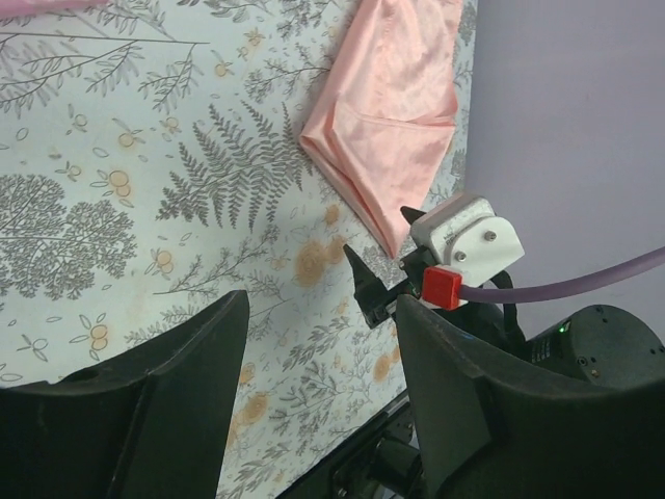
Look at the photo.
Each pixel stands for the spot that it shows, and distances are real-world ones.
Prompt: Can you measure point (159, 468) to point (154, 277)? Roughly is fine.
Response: 22 cm

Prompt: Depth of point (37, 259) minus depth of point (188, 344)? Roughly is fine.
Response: 13 cm

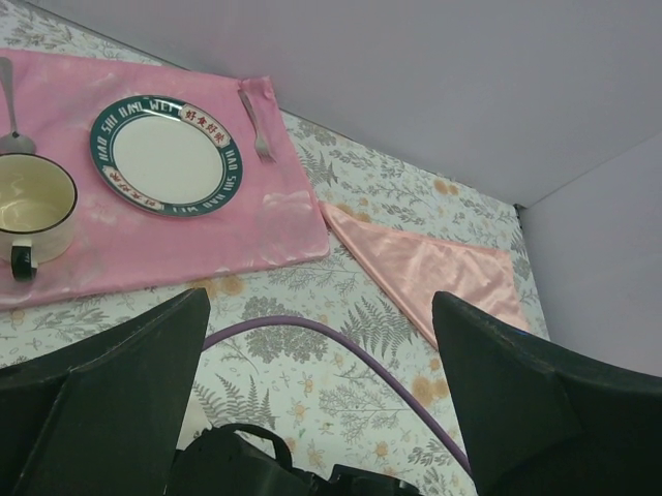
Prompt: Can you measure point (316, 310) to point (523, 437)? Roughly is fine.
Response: 51 cm

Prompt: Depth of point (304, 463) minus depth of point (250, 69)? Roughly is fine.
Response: -20 cm

